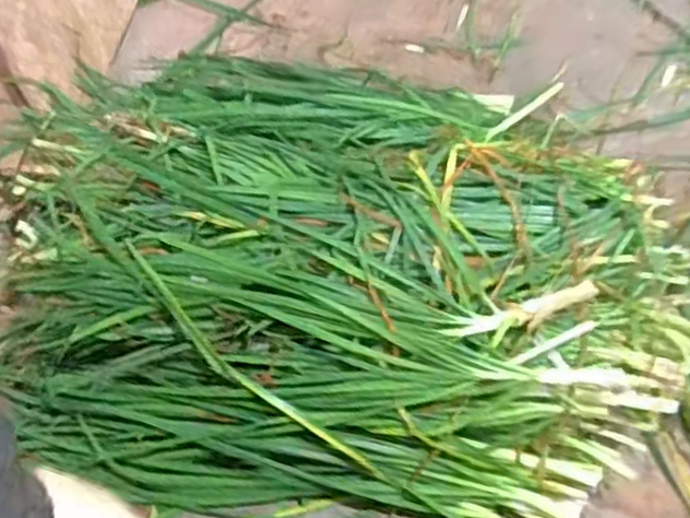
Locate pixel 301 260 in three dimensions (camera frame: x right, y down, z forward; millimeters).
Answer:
(-40, 1, 684)

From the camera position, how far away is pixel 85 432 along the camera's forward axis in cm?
68.0

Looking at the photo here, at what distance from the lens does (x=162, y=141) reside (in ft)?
2.420

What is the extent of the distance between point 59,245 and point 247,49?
0.410 m

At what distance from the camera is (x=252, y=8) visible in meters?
1.000

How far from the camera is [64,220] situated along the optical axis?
0.685 metres

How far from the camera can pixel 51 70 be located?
83.6cm

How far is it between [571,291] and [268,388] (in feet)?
0.894

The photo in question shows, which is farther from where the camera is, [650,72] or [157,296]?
[650,72]

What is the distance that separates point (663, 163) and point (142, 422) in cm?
66.1

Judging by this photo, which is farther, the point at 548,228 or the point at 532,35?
the point at 532,35

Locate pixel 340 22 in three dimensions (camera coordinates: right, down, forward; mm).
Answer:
(-8, -310, 996)

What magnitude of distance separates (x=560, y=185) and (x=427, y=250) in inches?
5.72

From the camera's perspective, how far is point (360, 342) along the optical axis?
26.75 inches

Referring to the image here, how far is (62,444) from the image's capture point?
69.7cm

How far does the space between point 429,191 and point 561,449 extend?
0.877 ft

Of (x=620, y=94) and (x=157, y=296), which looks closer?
(x=157, y=296)

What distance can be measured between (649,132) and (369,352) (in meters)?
0.493

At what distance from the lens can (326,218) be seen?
2.272 ft

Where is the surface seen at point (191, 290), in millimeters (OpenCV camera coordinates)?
(-137, 27, 674)

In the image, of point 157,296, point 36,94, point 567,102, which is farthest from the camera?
point 567,102

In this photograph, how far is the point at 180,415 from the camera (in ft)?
2.228

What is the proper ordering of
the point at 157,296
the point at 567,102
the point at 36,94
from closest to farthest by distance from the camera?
the point at 157,296 → the point at 36,94 → the point at 567,102
